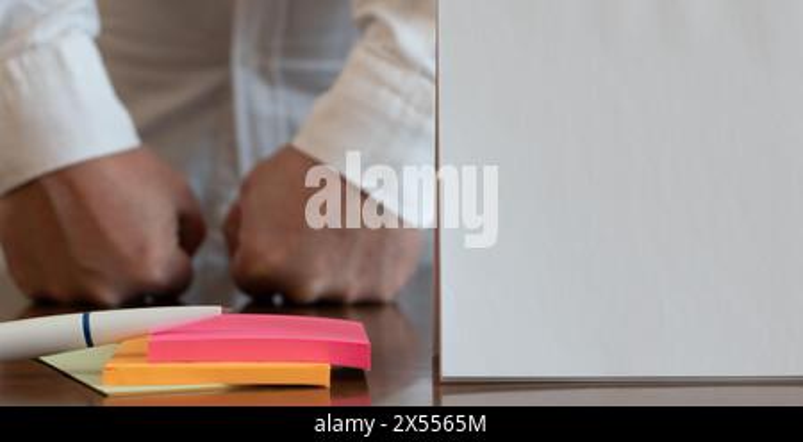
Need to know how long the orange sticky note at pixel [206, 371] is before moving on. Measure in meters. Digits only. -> 0.07
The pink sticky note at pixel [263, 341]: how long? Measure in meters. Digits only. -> 0.07
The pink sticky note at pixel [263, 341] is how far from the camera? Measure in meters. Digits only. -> 0.63
